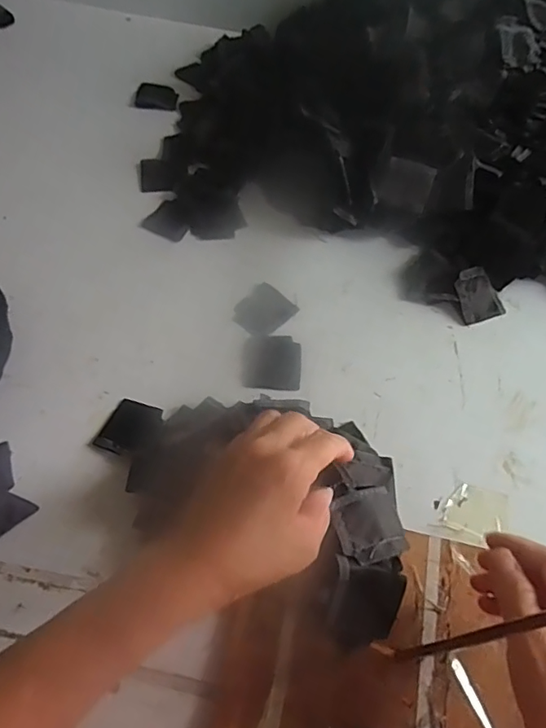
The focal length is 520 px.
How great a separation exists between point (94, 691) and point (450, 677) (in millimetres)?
244

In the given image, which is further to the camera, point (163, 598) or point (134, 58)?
point (134, 58)

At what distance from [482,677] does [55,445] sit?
370mm

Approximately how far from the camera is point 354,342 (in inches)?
20.19

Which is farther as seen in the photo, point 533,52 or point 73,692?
point 533,52

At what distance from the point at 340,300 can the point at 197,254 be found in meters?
0.161

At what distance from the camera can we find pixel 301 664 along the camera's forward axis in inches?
14.01

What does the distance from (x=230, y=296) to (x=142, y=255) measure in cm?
11.1

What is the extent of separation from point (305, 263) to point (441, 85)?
22.9cm

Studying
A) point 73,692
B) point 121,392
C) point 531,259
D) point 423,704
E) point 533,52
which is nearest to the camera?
point 73,692

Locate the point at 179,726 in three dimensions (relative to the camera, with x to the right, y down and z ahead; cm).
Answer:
(-6.2, 24.2, 34.8)

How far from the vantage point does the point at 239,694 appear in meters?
0.351

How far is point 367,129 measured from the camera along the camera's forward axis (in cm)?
54.6

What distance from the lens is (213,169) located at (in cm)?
60.7

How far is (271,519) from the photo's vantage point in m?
0.277

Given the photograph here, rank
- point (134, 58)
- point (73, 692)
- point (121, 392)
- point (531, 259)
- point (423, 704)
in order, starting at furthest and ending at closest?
point (134, 58)
point (531, 259)
point (121, 392)
point (423, 704)
point (73, 692)

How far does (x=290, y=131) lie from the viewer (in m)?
0.580

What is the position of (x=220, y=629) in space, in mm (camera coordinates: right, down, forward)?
(-37, 188, 371)

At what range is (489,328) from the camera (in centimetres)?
53.3

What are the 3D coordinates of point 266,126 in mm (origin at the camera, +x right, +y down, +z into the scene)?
(-7, -271, 597)

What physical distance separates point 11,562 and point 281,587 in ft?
0.667

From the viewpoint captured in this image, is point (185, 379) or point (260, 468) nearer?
point (260, 468)

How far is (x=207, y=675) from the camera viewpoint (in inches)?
14.16
